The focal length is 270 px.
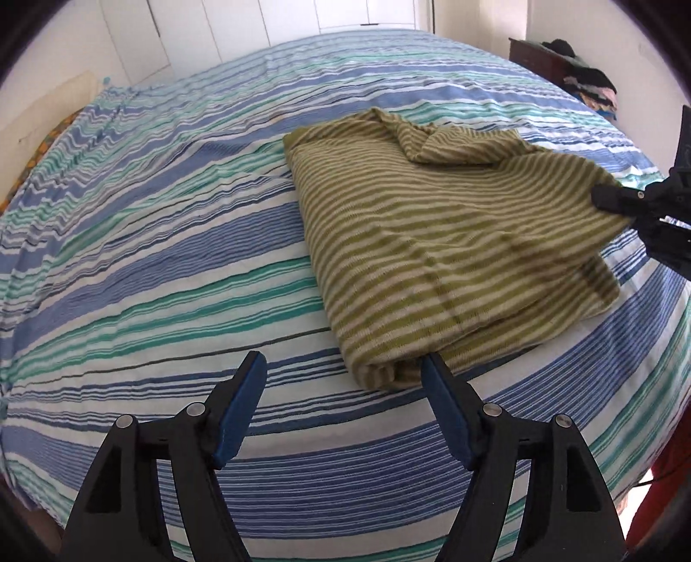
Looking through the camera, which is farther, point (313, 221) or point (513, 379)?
point (313, 221)

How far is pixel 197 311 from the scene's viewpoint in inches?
6.89

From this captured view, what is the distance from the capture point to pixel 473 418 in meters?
0.07

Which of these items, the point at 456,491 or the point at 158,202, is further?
the point at 158,202

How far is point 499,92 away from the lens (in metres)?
0.32

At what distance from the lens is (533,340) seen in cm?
13.1

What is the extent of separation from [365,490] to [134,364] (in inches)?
7.36

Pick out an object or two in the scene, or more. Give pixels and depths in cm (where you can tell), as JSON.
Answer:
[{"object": "bed", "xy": [129, 268], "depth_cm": 21.5}, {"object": "dark wooden dresser", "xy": [536, 56]}]

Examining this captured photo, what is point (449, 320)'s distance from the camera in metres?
0.11

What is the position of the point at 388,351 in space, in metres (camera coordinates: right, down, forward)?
(0.020, 0.027, 0.109)

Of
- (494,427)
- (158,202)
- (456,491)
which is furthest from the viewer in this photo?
(158,202)

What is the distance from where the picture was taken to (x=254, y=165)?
0.863ft

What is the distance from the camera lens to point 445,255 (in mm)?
127

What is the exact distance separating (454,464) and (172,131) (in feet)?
2.19

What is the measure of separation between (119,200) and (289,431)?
433 millimetres

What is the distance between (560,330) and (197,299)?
0.845 feet

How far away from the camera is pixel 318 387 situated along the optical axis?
14.1cm

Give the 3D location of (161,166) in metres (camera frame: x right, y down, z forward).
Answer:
(-0.292, -0.195, 0.328)
